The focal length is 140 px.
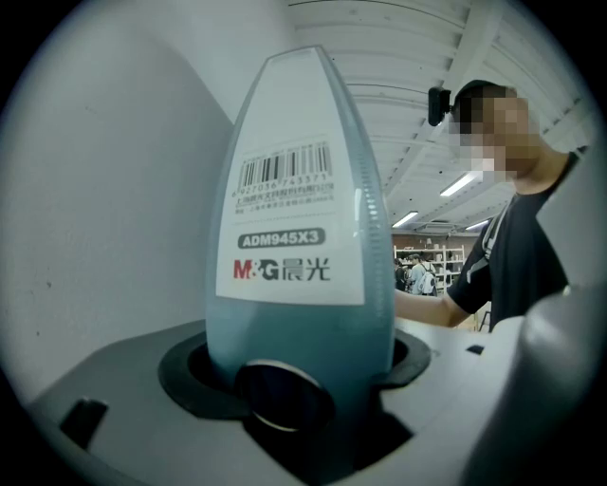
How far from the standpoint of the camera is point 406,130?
1.237 m

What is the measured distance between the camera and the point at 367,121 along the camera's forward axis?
4.106 feet

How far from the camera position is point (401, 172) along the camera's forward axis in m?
1.855

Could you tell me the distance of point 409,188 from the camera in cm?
251.0

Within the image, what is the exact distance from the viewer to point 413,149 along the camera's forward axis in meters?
1.398

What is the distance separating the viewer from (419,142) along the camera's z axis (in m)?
1.228

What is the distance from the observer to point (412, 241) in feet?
13.985

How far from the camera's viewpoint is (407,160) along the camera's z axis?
1621 mm

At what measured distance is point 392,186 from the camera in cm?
227.6
